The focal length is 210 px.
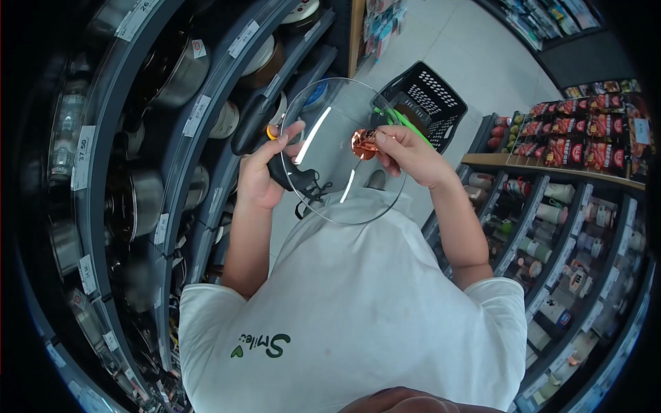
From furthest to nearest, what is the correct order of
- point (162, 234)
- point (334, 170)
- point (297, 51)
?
1. point (334, 170)
2. point (297, 51)
3. point (162, 234)

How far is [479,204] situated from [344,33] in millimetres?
1194

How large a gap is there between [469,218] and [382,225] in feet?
0.51

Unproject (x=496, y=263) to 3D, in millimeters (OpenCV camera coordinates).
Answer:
(716, 254, 745)

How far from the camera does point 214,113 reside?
398mm

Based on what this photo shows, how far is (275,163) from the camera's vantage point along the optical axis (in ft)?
0.97

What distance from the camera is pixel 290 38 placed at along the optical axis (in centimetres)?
52.9

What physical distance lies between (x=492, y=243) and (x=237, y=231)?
3.692 feet

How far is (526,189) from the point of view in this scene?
732 mm

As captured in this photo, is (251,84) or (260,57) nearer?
(260,57)

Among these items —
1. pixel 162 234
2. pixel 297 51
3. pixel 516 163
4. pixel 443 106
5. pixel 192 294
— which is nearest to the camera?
pixel 192 294

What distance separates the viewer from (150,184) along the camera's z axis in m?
0.36

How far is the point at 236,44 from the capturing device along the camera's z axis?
0.32 m

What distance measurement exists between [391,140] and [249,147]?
198mm

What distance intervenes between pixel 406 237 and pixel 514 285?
219mm

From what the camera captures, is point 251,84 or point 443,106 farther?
point 443,106

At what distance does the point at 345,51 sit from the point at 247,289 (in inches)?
42.75

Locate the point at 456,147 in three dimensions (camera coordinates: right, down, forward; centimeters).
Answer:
(87.3, -45.1, 136.1)

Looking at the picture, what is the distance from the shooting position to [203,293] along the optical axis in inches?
10.26

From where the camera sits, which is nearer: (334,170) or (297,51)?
(297,51)

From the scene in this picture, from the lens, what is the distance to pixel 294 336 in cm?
19.1

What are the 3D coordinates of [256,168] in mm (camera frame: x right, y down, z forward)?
(-112, -53, 269)

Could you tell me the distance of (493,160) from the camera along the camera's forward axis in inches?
39.46
